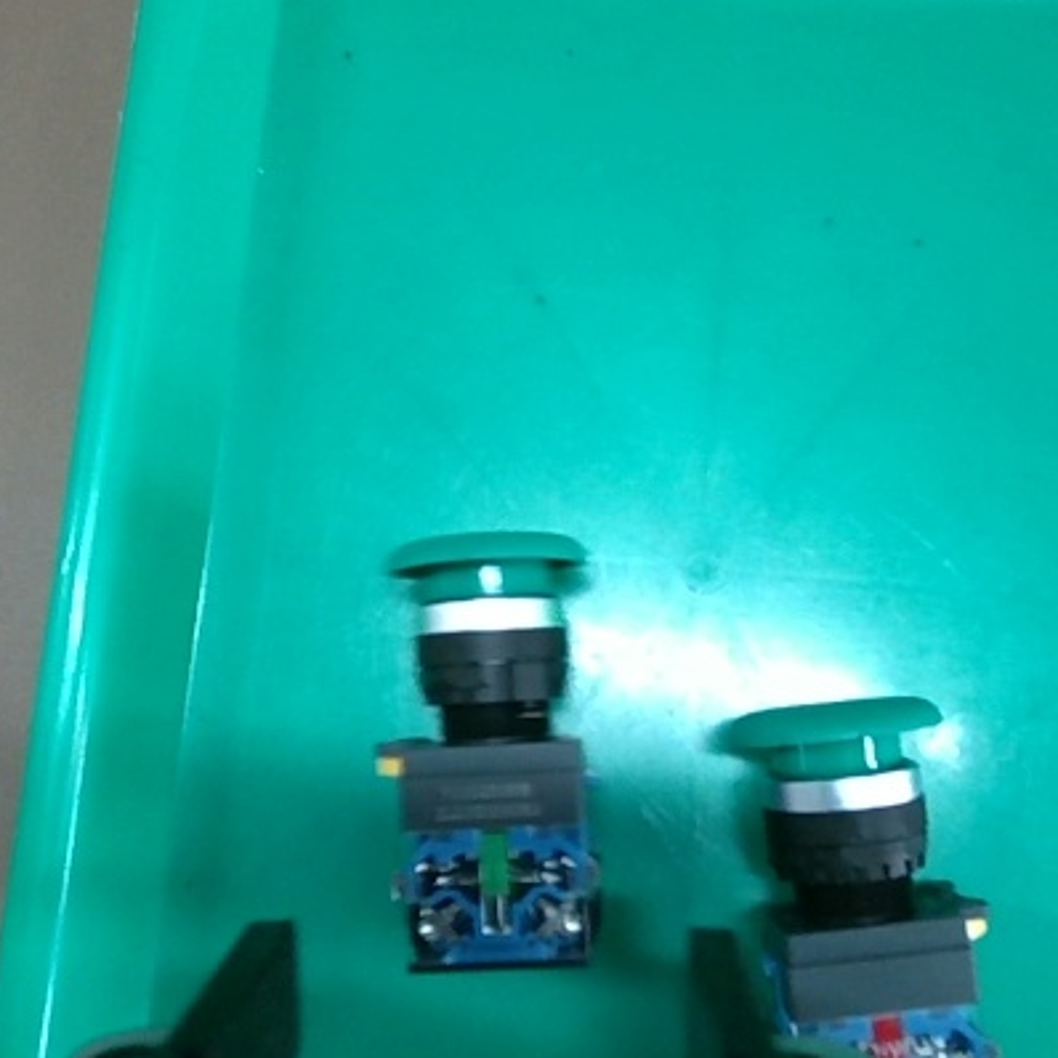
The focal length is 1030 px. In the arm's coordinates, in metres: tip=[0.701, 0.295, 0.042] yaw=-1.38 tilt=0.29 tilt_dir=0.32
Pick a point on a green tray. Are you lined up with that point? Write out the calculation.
Green tray: at (921, 315)
Going straight down, the gripper lands at: (506, 961)
Error right in the picture ≈ 0.089 m
Error up in the picture ≈ 0.130 m
Picture right, in the arm's axes = (cos(yaw), sin(yaw)) = (cos(-1.38), sin(-1.38)) = (0.190, -0.982)
Picture up, in the arm's axes = (-sin(yaw), cos(yaw)) = (0.982, 0.190)
Move = error right × picture right + error up × picture up = 0.089 × (0.190, -0.982) + 0.130 × (0.982, 0.190) = (0.145, -0.063) m
New position = tip + move = (0.701, 0.295) + (0.145, -0.063) = (0.846, 0.232) m
Length of the move = √(0.145² + (-0.063)²) = 0.158 m
Lined up (within 0.02 m)? 0.158 ≥ 0.02, so no
